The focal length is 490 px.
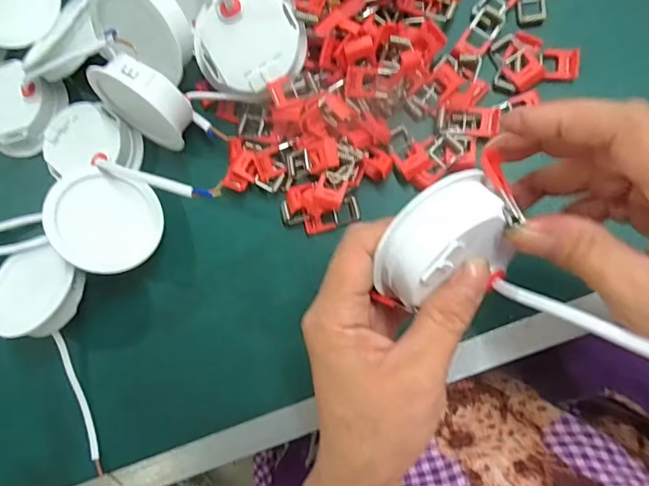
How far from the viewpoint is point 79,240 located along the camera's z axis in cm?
29.9

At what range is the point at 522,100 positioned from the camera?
0.32m

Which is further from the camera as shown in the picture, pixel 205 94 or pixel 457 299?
pixel 205 94

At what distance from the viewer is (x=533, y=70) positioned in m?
0.31

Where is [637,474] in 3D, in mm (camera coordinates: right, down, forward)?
(184, 137, 307)

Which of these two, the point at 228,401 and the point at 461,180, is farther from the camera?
the point at 228,401

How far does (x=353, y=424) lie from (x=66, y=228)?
213mm

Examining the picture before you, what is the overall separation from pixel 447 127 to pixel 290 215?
0.11 metres

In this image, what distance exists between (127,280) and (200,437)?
0.395 feet

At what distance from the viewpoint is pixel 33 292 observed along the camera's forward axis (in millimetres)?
313

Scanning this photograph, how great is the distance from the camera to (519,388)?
1.155 feet

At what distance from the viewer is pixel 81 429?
332 millimetres

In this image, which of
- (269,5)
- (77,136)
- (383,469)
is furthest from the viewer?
(77,136)

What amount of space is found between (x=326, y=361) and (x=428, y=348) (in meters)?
0.04

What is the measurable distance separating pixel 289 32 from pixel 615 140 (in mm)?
200

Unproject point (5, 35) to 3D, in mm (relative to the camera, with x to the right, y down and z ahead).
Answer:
(-231, -151, 340)

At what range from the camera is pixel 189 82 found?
1.124 ft

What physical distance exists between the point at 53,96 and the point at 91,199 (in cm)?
10.0

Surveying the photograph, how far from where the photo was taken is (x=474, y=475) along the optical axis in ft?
0.99

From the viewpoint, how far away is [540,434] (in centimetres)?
32.6

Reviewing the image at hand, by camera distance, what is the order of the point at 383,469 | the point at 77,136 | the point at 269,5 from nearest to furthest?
1. the point at 383,469
2. the point at 269,5
3. the point at 77,136

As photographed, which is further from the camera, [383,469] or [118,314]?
[118,314]

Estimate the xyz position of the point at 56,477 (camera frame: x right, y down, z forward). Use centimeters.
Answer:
(-18.8, 16.5, 33.3)
